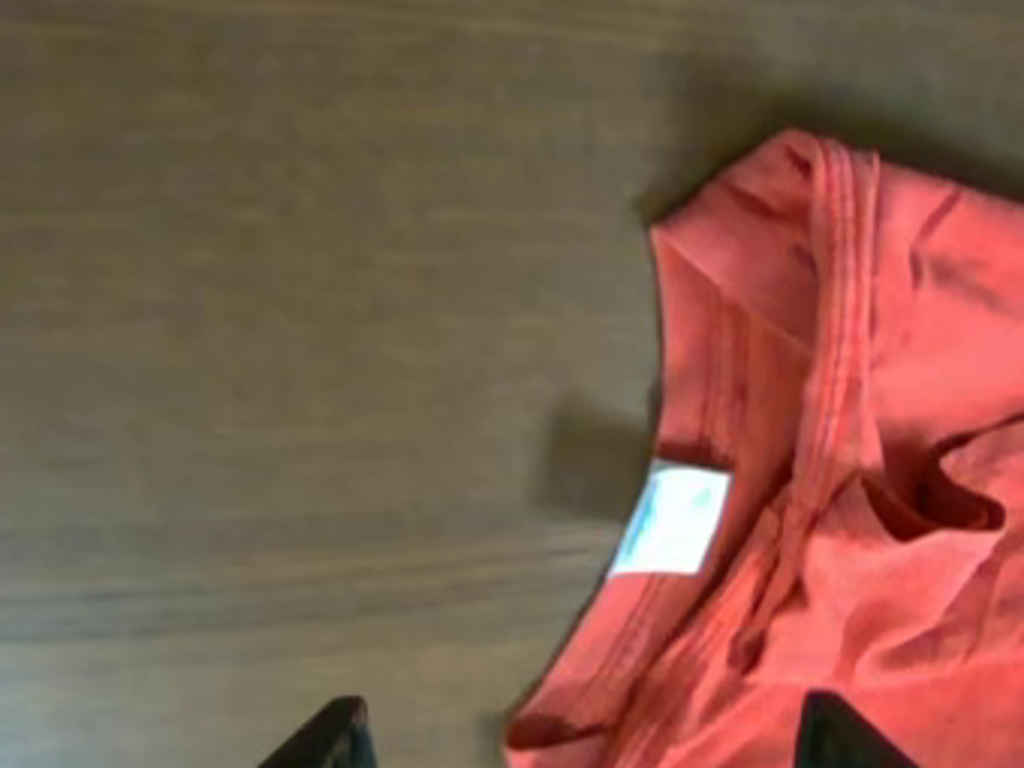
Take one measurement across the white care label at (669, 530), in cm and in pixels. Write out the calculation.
True size ≈ 3.4 cm
Opposite edges: (653, 570), (696, 467)
Size in pixels = √((696 − 653)² + (570 − 467)²) = 112 px
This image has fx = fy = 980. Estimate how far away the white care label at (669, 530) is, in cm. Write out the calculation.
Depth = focal length × true size / size in pixels = 980 × 3.4 / 112 = 29.8 cm
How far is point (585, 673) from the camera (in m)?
0.31
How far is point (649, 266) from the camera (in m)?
0.28
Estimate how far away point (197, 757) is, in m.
0.29
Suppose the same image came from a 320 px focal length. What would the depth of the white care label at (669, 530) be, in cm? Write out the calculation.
Depth = focal length × true size / size in pixels = 320 × 3.4 / 112 = 9.7 cm
